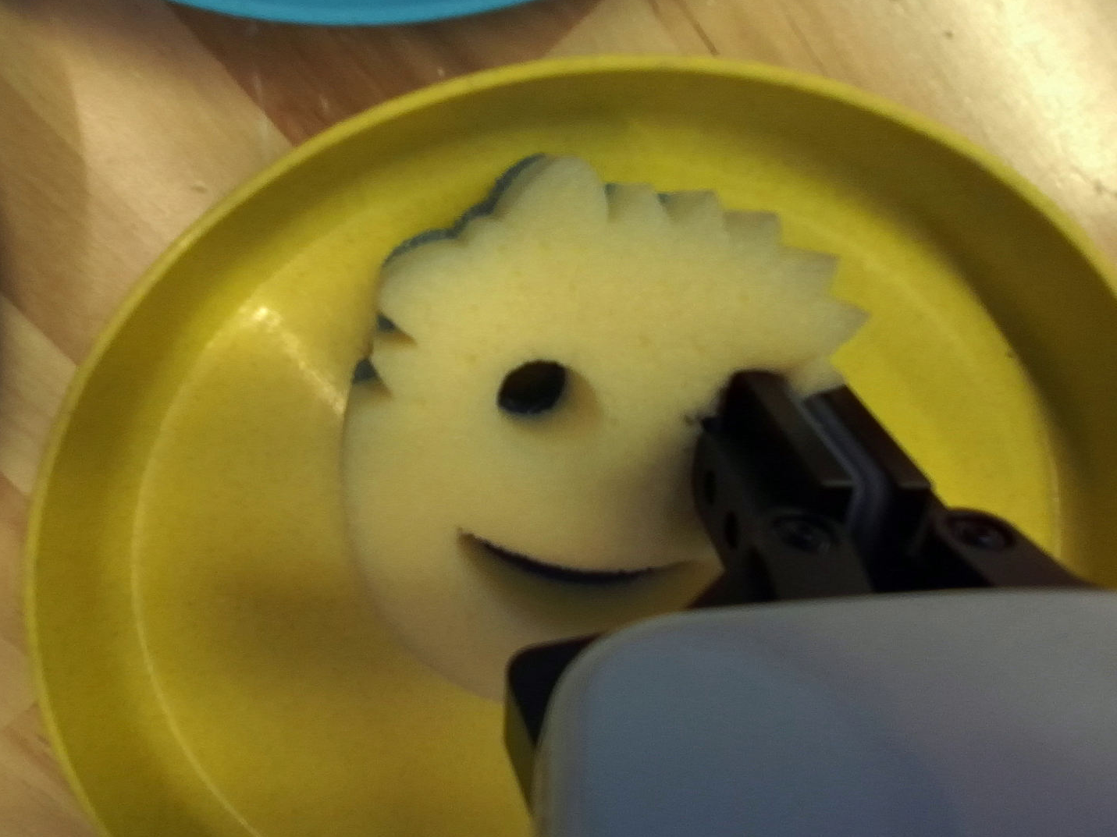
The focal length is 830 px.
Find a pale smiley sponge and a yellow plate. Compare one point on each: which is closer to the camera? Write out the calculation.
Pale smiley sponge: at (581, 308), depth ≈ 14.3 cm
Yellow plate: at (254, 723), depth ≈ 21.5 cm
Comparison: 14.3 < 21.5
Closer to the camera: pale smiley sponge
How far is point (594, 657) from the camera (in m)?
0.08
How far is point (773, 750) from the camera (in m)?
0.07
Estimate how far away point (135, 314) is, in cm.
16.0
